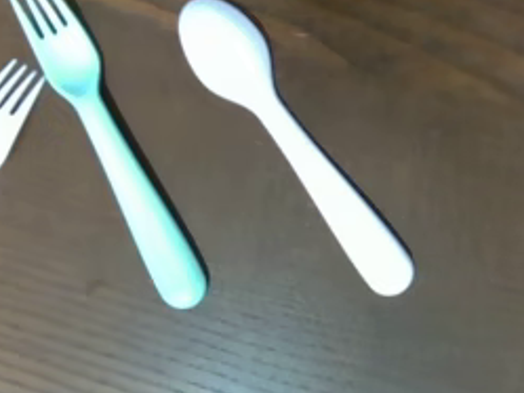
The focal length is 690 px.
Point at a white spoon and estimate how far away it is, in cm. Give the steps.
Position in the image: (226, 45)
Edge pixels: (193, 1), (389, 295)
Size in pixels = √((389 − 193)² + (295 − 1)²) = 353 px
Physical size ≈ 15.8 cm
Depth = focal length × physical size / size in pixels = 690 × 15.8 / 353 = 30.9 cm
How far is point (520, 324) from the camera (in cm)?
31.1
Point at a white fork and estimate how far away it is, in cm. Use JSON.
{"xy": [1, 108], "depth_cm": 31.1}
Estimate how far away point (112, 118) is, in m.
0.311
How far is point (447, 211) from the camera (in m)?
0.309
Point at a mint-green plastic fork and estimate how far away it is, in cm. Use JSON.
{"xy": [51, 24], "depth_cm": 30.7}
